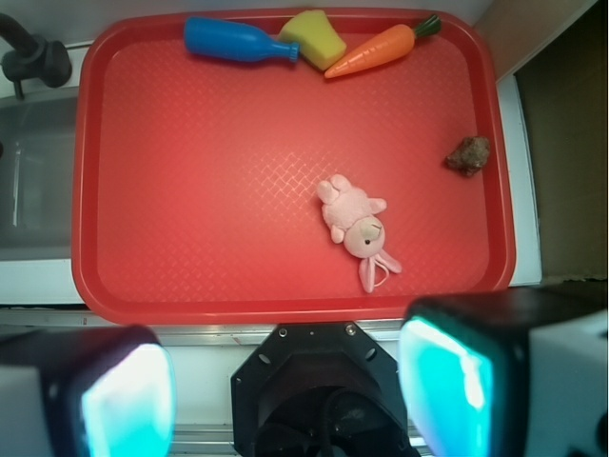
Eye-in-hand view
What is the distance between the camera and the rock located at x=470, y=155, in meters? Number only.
0.295
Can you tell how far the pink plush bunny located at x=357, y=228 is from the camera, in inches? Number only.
11.2
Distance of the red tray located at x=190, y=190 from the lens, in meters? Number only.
0.308
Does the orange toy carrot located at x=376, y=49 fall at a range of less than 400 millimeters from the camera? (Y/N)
Y
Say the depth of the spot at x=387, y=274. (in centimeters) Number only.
30.0
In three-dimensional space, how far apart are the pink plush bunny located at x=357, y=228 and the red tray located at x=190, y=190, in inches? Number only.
6.5
